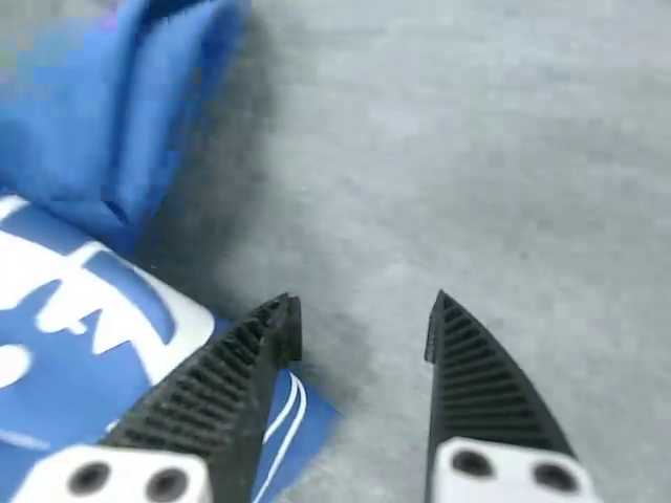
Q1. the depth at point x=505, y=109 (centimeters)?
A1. Somewhere near 16.6 cm.

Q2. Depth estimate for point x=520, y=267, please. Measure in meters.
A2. Depth: 0.181 m.

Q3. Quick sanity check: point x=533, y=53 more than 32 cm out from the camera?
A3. no

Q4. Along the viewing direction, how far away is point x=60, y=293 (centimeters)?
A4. Point x=60, y=293 sits about 13.8 cm away.

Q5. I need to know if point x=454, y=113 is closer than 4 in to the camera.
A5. no

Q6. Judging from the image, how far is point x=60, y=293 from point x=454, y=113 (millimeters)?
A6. It comes to 138 mm.

